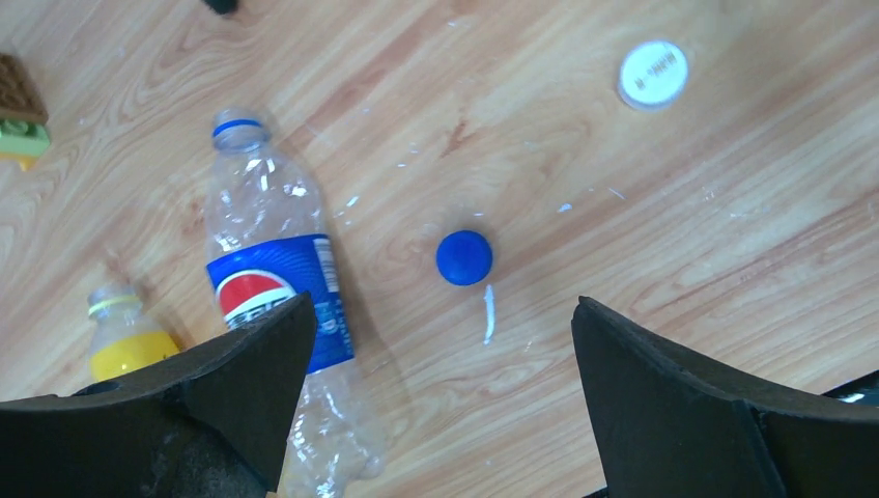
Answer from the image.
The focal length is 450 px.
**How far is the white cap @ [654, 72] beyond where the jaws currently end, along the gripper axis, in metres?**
0.12 metres

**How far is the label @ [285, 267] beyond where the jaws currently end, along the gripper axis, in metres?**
0.07 metres

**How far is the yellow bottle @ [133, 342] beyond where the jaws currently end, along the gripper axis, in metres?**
0.06 metres

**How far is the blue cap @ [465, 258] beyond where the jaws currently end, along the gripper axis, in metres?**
0.07 metres

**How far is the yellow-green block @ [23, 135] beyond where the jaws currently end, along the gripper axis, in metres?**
0.20 metres

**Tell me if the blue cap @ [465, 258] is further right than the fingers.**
yes

